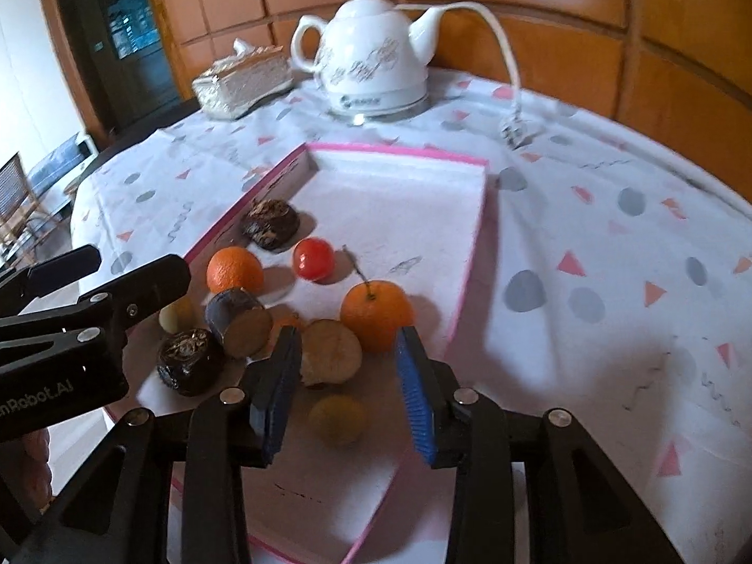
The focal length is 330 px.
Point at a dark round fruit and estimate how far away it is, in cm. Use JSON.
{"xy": [271, 223], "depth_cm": 24.3}
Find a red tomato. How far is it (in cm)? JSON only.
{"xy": [312, 254], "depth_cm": 21.0}
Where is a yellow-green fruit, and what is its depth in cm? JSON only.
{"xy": [338, 418], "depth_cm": 13.4}
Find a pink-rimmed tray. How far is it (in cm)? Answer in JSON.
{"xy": [406, 209], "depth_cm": 26.4}
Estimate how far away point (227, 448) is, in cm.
5.8
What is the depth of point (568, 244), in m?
0.216
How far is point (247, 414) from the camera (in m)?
0.073
